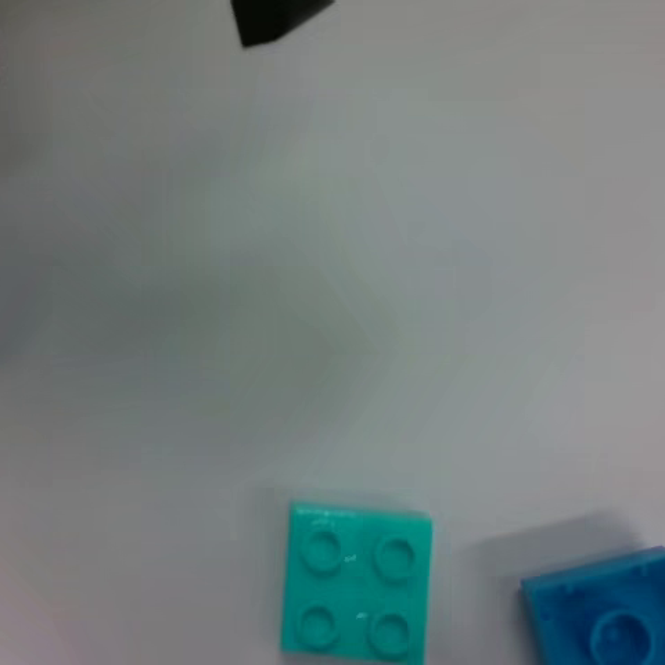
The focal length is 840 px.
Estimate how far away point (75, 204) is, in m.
0.20
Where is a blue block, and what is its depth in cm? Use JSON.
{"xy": [604, 613], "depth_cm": 17.8}
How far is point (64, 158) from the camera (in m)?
0.21
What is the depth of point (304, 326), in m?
0.20
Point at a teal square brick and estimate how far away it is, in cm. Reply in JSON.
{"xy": [358, 564], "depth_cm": 18.4}
